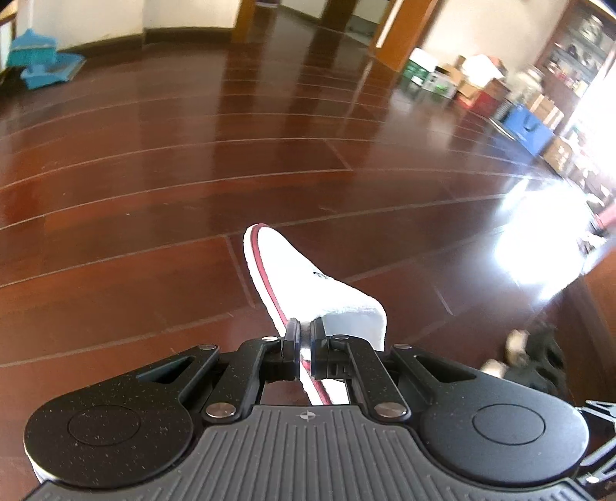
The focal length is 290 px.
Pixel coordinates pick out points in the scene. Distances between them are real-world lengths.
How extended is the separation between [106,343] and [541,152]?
11.200ft

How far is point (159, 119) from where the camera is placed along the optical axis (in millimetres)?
542

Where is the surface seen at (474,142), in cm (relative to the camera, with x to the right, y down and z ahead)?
(83.3, -56.4, 117.3)

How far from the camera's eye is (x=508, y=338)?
1.548 ft

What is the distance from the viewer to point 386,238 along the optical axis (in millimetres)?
520

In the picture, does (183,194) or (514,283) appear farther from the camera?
(514,283)

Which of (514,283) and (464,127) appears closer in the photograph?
(514,283)

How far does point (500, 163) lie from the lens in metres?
1.157

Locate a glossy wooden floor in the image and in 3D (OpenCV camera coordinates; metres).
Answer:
[154, 216], at (-0.235, -0.061, 0.396)

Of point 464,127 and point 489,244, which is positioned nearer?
point 489,244

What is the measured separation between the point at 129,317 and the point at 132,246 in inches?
4.25

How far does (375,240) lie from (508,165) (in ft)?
4.194

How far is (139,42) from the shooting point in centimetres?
80.8

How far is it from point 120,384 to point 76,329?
0.317 meters

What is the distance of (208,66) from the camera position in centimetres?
79.2

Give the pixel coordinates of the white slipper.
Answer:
(308, 285)

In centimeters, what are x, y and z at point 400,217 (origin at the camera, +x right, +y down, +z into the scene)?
(19.3, -8.0, 57.3)

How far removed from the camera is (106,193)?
0.389 metres

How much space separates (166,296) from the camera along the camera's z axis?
0.334 m
